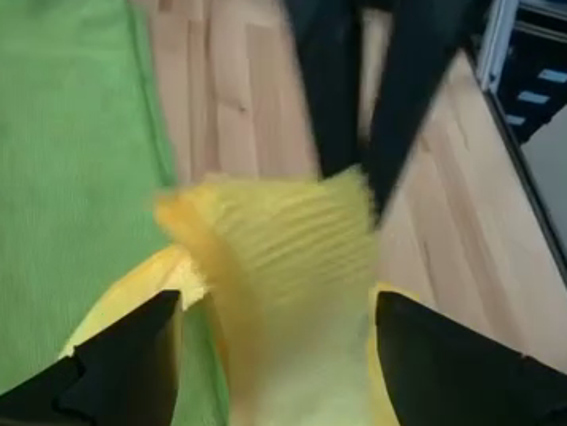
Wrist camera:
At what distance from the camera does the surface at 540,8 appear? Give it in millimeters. Relative to the camera, the surface at 540,8 sits at a depth of 697 millimeters.
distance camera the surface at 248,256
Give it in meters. The distance between the lens and the surface at 248,256 is 0.107 meters.
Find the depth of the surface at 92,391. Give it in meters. The surface at 92,391 has a depth from the camera of 0.061 meters.
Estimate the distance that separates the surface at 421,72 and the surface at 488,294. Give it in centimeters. As the crow flies, the surface at 421,72 to the surface at 488,294 is 36.7 centimeters.
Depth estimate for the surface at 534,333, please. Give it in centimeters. The range from the camera to the surface at 534,333 is 42.0 centimeters.
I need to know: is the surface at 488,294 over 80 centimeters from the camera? No.
